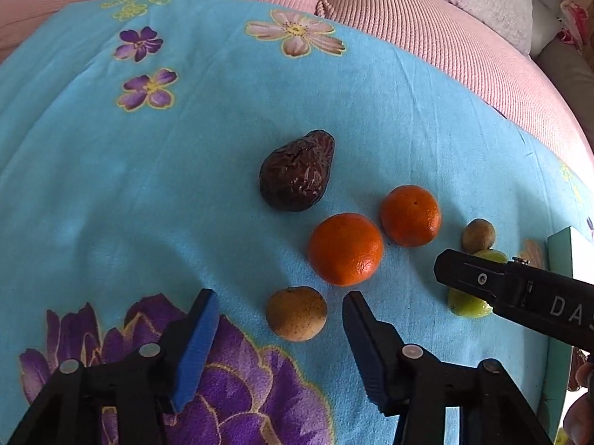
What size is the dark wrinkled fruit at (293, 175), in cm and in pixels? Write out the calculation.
Physical span ≈ 3.9 cm
Edges: (287, 211), (301, 137)
Apparent span = sqrt((301 - 287)^2 + (211 - 137)^2) = 75 px
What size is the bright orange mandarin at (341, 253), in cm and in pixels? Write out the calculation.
Physical span ≈ 3.5 cm
Edges: (319, 276), (372, 222)
Apparent span = sqrt((372 - 319)^2 + (276 - 222)^2) = 76 px
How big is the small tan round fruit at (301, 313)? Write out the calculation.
Physical span ≈ 2.6 cm
Edges: (266, 317), (327, 311)
Apparent span = sqrt((327 - 266)^2 + (317 - 311)^2) = 61 px
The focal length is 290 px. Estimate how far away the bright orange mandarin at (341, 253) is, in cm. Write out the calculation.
Depth = focal length * physical span / apparent span = 290 * 3.5 / 76 = 13.4 cm
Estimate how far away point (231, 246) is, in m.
0.136
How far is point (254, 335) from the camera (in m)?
0.122
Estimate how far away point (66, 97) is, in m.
0.147
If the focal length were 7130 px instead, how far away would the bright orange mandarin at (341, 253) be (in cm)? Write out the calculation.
Depth = focal length * physical span / apparent span = 7130 * 3.5 / 76 = 328.4 cm
